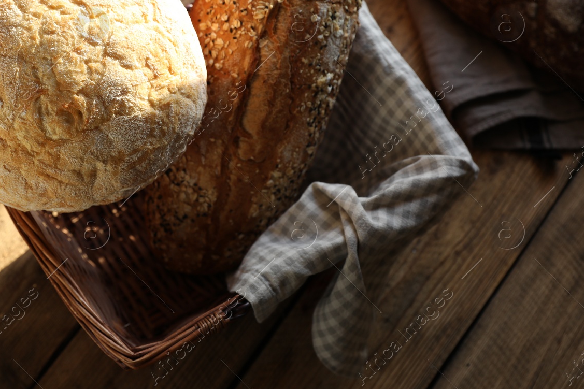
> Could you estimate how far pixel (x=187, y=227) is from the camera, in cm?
56.1 cm
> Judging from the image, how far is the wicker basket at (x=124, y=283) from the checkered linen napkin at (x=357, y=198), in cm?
22.7 cm
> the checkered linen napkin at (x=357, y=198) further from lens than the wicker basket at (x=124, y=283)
nope
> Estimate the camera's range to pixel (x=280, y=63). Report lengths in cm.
52.5 cm
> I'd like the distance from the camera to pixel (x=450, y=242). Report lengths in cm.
59.9 cm
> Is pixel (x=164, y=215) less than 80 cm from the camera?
yep
